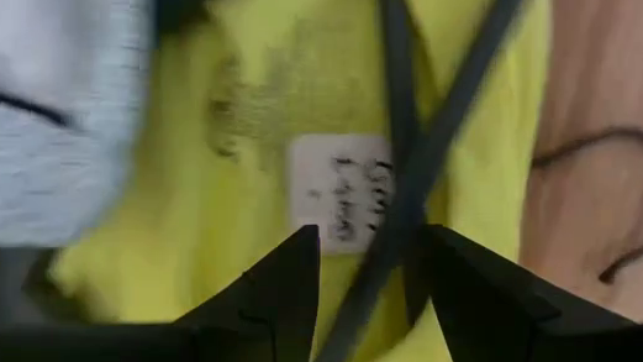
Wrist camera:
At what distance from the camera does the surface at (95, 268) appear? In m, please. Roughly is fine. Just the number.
0.13

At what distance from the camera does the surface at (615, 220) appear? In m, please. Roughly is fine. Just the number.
0.13

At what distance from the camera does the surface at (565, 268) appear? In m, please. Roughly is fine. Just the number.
0.14

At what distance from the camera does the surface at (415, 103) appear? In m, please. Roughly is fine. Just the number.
0.11

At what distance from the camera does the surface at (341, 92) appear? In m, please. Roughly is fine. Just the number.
0.12

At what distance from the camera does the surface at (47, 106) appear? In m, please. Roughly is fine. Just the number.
0.11

